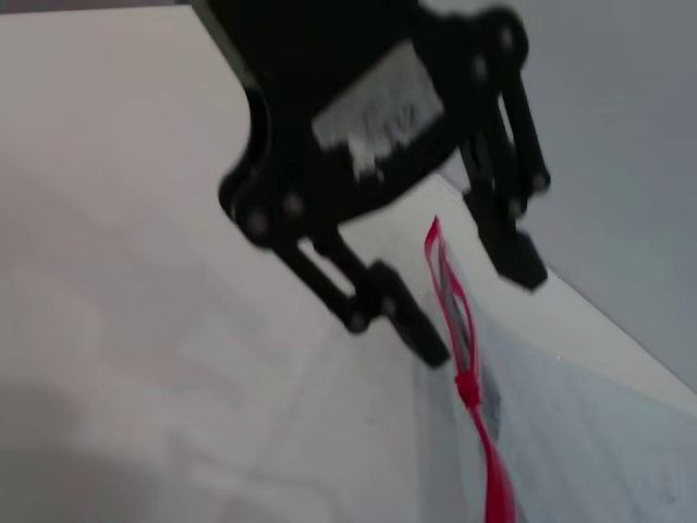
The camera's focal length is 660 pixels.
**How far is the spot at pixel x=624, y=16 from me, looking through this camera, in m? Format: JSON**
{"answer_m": 0.417}

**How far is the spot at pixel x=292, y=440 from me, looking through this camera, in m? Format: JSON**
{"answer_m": 0.348}

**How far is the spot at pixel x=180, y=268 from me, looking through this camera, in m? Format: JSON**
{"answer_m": 0.426}

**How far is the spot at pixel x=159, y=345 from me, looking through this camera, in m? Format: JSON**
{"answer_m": 0.377}

